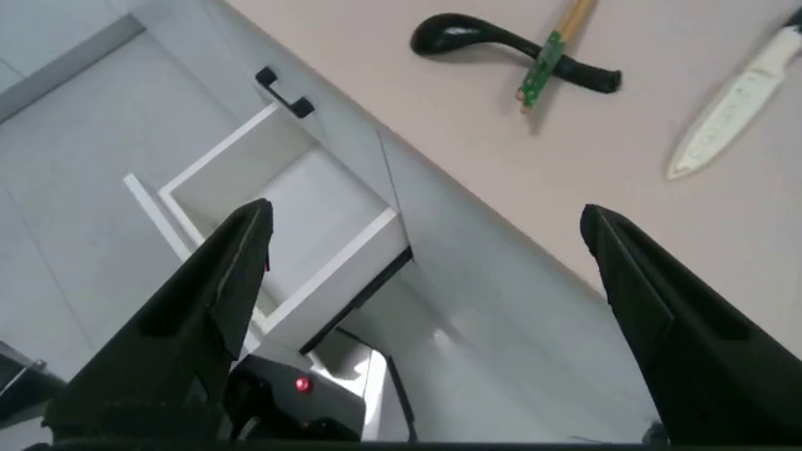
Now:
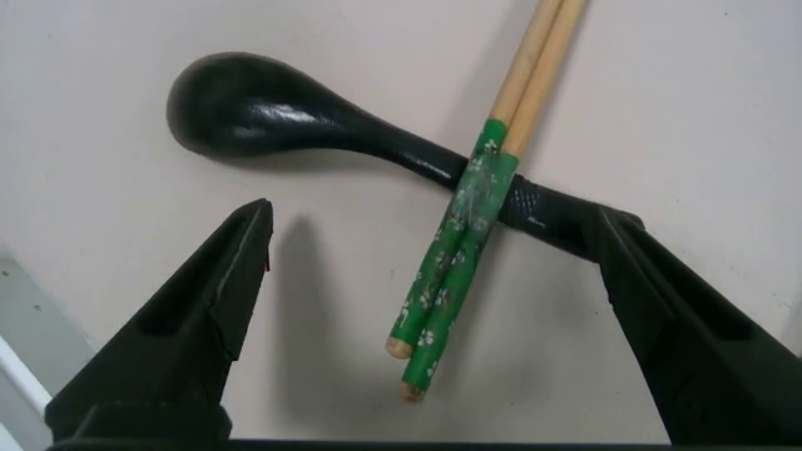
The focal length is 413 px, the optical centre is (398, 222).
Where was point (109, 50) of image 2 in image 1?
[361, 24]
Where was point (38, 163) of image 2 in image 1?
[336, 67]
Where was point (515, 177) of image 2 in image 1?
[565, 55]
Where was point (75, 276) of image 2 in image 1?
[358, 108]
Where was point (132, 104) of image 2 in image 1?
[374, 44]
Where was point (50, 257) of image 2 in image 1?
[346, 101]
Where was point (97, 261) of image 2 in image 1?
[367, 102]
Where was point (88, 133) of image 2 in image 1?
[356, 56]
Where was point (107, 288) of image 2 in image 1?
[372, 112]
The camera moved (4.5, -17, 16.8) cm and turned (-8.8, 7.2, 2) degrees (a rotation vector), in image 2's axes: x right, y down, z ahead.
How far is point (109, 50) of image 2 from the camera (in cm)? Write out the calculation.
In image 1: (361, 24)
Lens distortion: small
With the camera's turn undone = (361, 24) rotated by (8.8, -7.2, -2) degrees = (293, -64)
Disparity in x = 293 - 109 = 184 px
Pixels from centre = 293 - 398 = -105 px
Depth = (focal length * move right - pixels from centre * move ahead) / disparity = (413 * 4.5 - (-105) * 16.8) / 184 = (1858.5 - (-1764)) / 184 = 3622.5 / 184 = 19.7 cm
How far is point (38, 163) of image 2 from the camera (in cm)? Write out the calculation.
In image 1: (336, 67)
Lens distortion: small
With the camera's turn undone = (336, 67) rotated by (8.8, -7.2, -2) degrees = (267, -13)
Disparity in x = 267 - 38 = 229 px
Pixels from centre = 267 - 398 = -131 px
Depth = (focal length * move right - pixels from centre * move ahead) / disparity = (413 * 4.5 - (-131) * 16.8) / 229 = (1858.5 - (-2200.8)) / 229 = 4059.3 / 229 = 17.7 cm
